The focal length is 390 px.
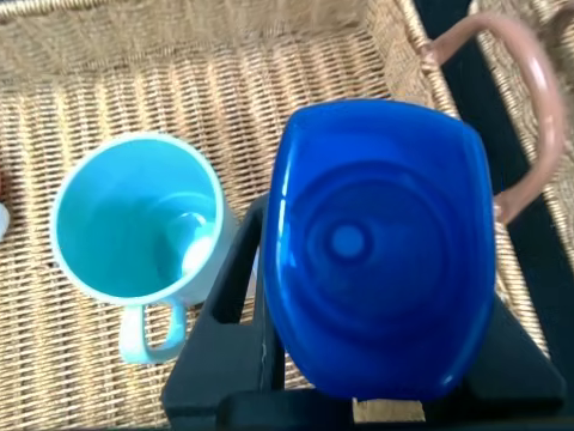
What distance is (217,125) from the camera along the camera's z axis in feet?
0.99

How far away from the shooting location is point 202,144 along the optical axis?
29.6 centimetres

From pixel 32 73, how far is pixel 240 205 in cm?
19.1

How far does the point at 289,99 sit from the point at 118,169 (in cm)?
15.2

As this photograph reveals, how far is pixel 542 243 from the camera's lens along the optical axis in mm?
278

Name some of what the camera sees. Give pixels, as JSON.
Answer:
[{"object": "blue cap", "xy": [379, 244]}]

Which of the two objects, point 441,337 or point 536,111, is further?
point 536,111

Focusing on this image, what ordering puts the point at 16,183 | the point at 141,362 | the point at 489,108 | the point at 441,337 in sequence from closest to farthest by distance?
the point at 441,337 < the point at 141,362 < the point at 16,183 < the point at 489,108

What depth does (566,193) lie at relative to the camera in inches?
10.48

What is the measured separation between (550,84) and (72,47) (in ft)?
1.02

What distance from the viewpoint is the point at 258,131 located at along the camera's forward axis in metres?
0.30

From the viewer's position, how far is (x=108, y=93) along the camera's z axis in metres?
0.31

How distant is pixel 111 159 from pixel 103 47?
150 mm

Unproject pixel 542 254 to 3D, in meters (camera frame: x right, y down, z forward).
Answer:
(0.188, 0.029, 0.276)

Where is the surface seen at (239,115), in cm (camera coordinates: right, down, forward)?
(-3.6, -7.8, 30.2)

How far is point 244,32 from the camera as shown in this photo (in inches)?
12.18

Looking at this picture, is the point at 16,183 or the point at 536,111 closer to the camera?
the point at 536,111

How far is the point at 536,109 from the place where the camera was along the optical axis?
0.588ft
